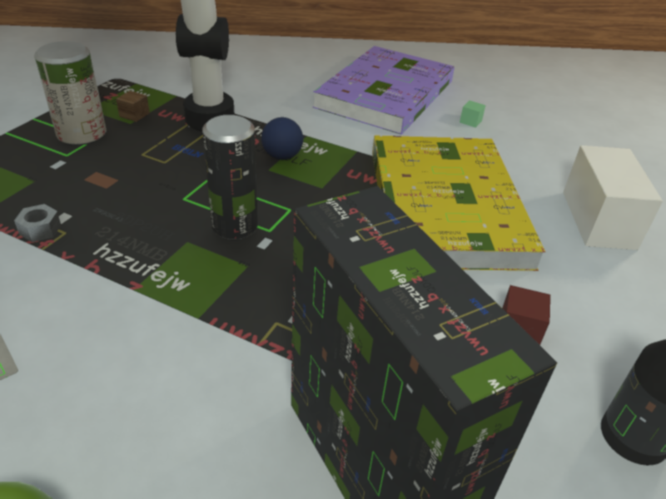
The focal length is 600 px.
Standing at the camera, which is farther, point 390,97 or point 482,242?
point 390,97

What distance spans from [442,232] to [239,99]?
17.59 inches

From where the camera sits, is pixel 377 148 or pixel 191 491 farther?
pixel 377 148

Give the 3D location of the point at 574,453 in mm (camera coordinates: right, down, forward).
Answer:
(201, 170, 500)

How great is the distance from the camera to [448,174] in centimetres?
76.5

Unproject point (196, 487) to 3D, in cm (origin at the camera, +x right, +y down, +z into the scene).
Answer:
(-10.5, 18.3, 46.0)

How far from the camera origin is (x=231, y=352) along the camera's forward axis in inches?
22.13

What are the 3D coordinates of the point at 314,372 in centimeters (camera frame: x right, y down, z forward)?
(-1.4, 9.0, 43.9)

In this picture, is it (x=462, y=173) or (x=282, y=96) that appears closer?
(x=462, y=173)

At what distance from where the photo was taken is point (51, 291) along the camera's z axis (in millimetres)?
609

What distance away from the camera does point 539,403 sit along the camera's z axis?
537 mm

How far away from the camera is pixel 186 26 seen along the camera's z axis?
2.572 feet

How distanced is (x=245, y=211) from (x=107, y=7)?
0.688 meters

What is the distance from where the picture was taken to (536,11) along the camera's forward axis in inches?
45.25

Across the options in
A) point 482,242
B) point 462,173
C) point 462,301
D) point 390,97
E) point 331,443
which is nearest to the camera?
point 462,301

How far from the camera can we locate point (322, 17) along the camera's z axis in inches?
44.91

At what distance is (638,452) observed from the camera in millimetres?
488

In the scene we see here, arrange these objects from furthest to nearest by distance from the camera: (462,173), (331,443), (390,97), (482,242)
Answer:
(390,97) → (462,173) → (482,242) → (331,443)

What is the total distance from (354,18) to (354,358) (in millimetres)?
931

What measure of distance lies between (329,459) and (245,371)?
12.3cm

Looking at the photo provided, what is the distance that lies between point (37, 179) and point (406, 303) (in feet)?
1.997

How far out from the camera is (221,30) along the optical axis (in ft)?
2.581

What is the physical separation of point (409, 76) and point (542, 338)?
22.01 inches
